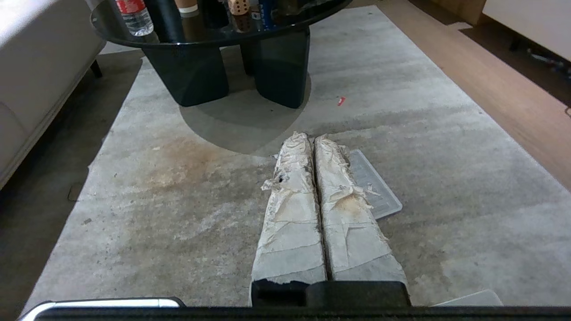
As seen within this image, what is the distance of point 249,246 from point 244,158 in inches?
13.80

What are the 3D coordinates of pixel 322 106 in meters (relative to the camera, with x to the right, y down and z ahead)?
(0.156, -0.237, 1.220)

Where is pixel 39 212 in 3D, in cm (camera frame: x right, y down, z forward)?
(-82.2, 16.7, 95.4)

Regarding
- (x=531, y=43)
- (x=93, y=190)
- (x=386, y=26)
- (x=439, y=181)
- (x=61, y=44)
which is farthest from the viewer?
(x=386, y=26)

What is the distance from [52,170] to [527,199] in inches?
63.96

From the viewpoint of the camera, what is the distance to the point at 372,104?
1.201m

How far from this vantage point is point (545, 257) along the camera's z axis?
709 millimetres

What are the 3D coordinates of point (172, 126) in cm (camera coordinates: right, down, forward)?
(-47.7, -15.1, 121.3)

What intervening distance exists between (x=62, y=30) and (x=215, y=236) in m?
1.113

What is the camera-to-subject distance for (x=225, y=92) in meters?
1.317

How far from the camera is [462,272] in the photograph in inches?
27.56

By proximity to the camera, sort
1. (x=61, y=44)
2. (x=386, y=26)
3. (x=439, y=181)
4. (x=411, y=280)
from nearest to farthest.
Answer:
(x=411, y=280) → (x=439, y=181) → (x=61, y=44) → (x=386, y=26)

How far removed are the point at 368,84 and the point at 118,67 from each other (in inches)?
55.09

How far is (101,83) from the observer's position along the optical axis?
1.526 meters

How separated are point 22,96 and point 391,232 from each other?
4.106 feet

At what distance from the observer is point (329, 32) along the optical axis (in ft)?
5.730

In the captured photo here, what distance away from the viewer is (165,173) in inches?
40.39

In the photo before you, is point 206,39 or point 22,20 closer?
point 206,39

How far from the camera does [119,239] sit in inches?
33.61

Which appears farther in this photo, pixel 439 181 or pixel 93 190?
pixel 93 190

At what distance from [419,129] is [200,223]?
2.790 ft

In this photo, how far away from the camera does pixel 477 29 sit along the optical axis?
1.614m

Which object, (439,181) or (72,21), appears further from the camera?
(72,21)
